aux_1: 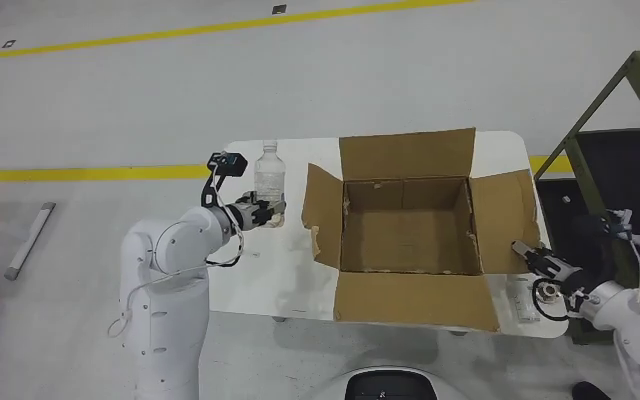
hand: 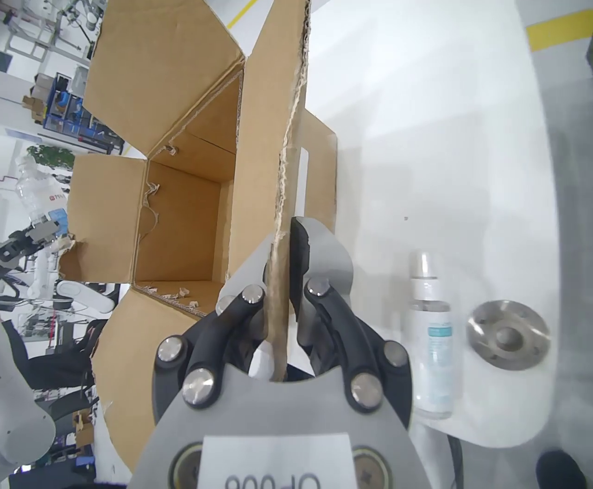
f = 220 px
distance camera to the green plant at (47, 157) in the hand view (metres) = 4.917
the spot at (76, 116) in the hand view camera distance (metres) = 4.530
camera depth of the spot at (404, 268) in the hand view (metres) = 0.233
